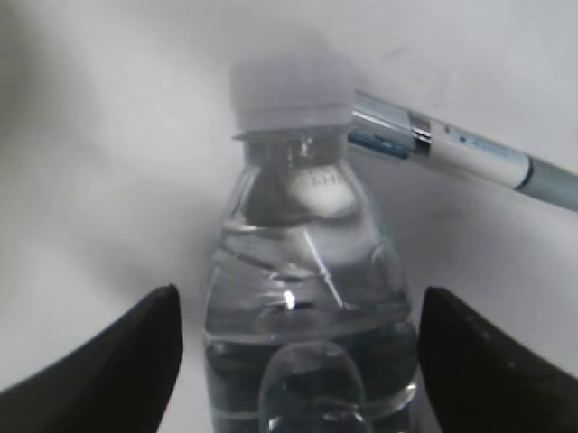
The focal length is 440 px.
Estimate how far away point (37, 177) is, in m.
0.147
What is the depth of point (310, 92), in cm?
14.2
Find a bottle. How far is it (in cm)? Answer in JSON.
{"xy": [292, 252], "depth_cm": 13.8}
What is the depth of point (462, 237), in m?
0.153
